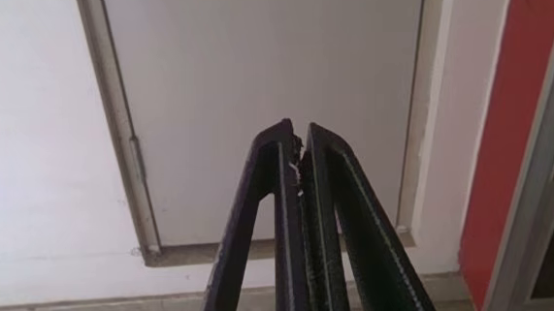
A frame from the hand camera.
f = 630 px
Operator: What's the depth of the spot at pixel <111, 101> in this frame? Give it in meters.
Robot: around 1.089m
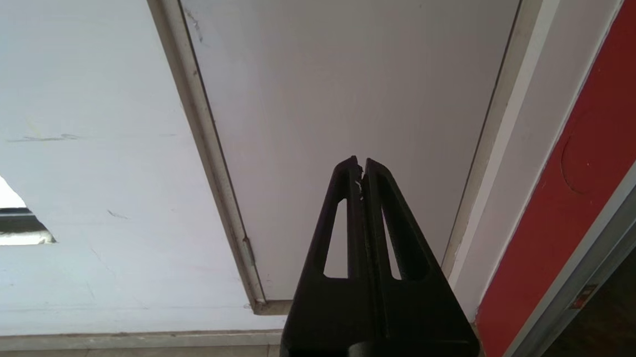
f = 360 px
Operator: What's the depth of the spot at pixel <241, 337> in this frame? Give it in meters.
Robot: around 1.159m
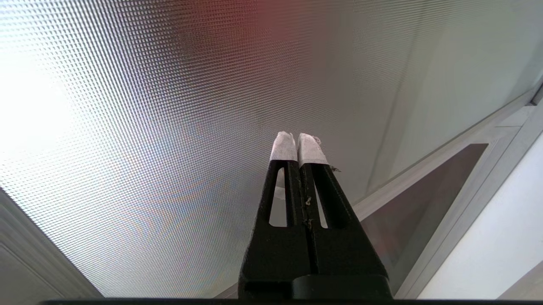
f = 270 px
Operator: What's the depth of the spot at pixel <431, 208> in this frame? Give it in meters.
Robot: around 0.576m
